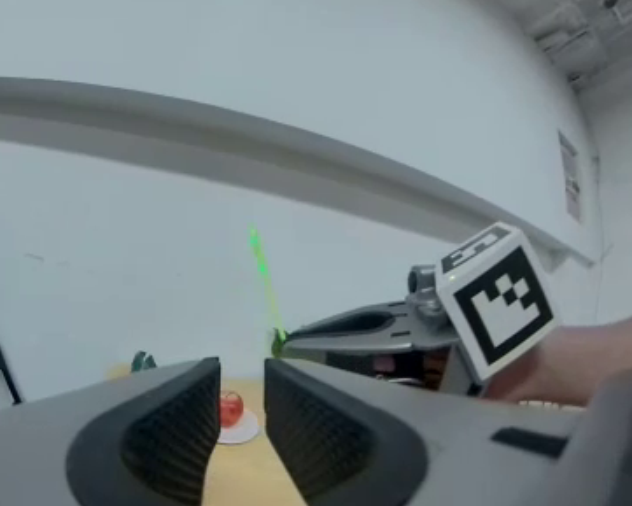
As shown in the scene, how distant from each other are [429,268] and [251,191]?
2.188 ft

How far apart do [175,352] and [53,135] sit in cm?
80.6

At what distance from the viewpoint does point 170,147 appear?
0.673 metres

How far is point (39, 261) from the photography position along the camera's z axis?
512 mm

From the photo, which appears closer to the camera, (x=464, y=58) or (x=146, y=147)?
(x=146, y=147)

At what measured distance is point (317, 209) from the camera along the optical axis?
0.875 m

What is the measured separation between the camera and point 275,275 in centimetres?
82.4

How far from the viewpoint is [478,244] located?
7.33 inches

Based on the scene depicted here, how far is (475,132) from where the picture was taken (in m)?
0.975

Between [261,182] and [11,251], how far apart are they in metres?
0.843

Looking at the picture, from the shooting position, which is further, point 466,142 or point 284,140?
point 466,142

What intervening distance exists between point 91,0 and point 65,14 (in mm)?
96

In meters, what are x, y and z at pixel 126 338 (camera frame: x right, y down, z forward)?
(-0.542, 0.273, 0.637)

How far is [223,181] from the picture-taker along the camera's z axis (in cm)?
74.4

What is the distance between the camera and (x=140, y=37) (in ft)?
1.593

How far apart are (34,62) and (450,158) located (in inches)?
54.53

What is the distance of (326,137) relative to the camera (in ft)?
2.336

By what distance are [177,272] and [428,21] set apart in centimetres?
136.1

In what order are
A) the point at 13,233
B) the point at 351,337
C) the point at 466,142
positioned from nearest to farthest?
the point at 351,337 < the point at 13,233 < the point at 466,142

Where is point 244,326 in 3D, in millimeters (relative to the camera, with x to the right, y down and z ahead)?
(-214, 233, 789)

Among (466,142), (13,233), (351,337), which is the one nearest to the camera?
(351,337)

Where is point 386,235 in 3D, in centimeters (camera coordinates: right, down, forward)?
(25.9, -6.2, 99.4)
